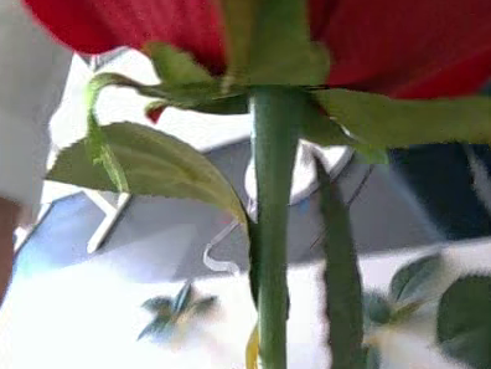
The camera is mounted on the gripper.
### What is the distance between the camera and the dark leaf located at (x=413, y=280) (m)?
The camera is 0.483 m from the dark leaf located at (x=413, y=280).

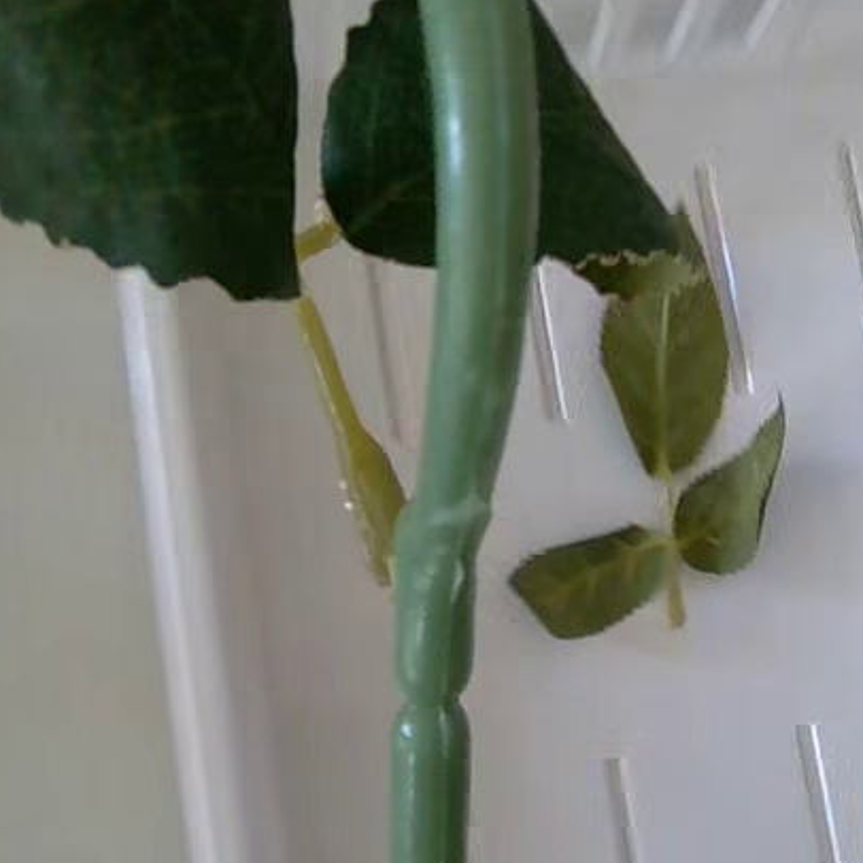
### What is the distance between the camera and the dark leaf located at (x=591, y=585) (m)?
The camera is 0.239 m from the dark leaf located at (x=591, y=585).

